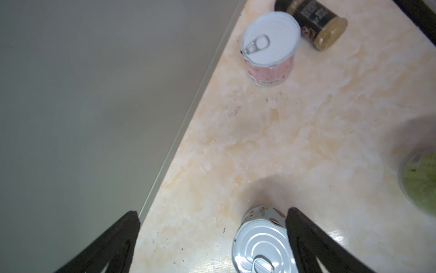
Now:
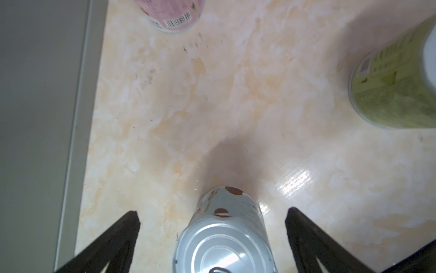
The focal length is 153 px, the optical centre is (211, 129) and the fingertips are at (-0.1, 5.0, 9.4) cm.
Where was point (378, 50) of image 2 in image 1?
[431, 151]
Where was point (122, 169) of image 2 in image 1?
[198, 166]
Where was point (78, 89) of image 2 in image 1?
[189, 105]
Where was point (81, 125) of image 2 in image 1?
[183, 128]
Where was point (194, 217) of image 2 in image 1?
[248, 218]
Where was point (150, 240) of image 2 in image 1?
[204, 223]
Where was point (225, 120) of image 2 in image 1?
[284, 159]
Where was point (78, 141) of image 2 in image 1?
[178, 137]
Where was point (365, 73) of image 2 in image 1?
[415, 164]
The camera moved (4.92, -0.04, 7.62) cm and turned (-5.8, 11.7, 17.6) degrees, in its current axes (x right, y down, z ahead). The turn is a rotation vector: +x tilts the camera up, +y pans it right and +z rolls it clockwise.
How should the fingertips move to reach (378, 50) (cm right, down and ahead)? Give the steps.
Same point in image 1: (431, 151)
Lens distortion: small, but non-square pixels can throw off triangulation
Depth ~ 13.1 cm
Right of the camera ~ 14.3 cm
Down from the camera ~ -6.3 cm
From the fingertips = (right, down, depth) - fingertips = (14.3, -6.3, 13.1) - (-0.1, 5.0, 9.4) = (14.4, -11.3, 3.7) cm
Would closing now pinch that exact spot? no
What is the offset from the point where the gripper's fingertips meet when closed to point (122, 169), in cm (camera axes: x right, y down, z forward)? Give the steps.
Same point in image 1: (198, 166)
Lens distortion: small
Corrected for the turn = (198, 166) rotated by (5.8, -11.7, -17.6) degrees = (176, 158)
Shift in x = 176 - 122 = 54 px
Pixels from centre = 176 - 211 = -35 px
Depth = (focal length * move right - pixels from centre * move ahead) / shift = (153 * 4.92 - (-35) * 7.62) / 54 = (752.76 - (-266.7)) / 54 = 1019.46 / 54 = 18.9 cm
Right of the camera ~ -11.0 cm
Down from the camera ~ 4.7 cm
From the fingertips = (right, down, depth) - fingertips = (-11.0, 4.7, 18.9) - (-0.1, 5.0, 9.4) = (-10.9, -0.3, 9.5) cm
Would closing now pinch that exact spot? no
